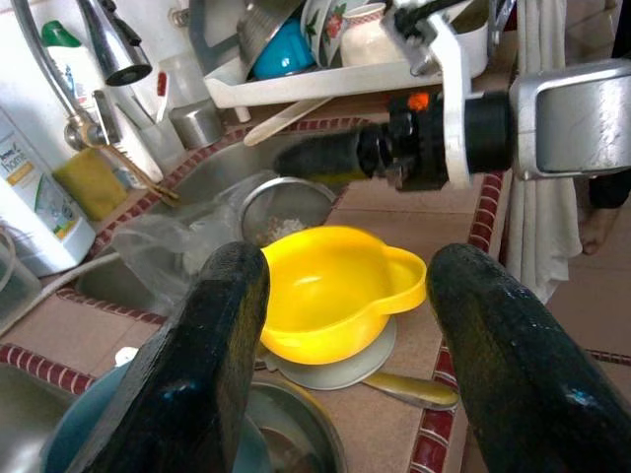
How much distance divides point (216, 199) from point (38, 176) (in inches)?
10.95

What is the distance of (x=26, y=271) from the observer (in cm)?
45.7

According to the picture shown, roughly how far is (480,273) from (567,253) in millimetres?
790

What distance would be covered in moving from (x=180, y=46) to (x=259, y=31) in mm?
169

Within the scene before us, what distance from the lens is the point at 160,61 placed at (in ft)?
2.288

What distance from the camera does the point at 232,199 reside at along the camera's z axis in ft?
2.295

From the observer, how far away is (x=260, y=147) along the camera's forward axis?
0.703 metres

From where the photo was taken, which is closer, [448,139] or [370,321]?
[448,139]

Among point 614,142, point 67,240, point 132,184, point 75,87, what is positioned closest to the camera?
point 614,142

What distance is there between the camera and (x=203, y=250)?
24.27 inches

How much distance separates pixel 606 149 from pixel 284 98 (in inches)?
20.85

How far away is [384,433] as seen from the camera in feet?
0.792

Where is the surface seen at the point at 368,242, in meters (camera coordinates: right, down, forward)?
(0.039, 0.005, 0.288)

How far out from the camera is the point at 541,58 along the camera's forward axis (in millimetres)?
599

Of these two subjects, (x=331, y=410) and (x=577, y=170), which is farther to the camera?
(x=331, y=410)

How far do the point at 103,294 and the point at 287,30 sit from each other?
528 millimetres

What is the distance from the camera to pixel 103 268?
51.7 cm

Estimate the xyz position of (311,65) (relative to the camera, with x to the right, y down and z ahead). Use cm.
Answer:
(-0.7, -31.2, 71.6)

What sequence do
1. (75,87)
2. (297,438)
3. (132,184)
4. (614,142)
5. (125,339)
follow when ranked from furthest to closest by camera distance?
(132,184) > (75,87) > (125,339) > (297,438) > (614,142)

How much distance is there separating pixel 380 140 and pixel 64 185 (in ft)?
1.717

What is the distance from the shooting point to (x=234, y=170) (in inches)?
28.67

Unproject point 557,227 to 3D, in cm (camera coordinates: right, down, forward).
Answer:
(44.5, -1.8, 71.7)

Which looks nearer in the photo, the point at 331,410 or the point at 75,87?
the point at 331,410
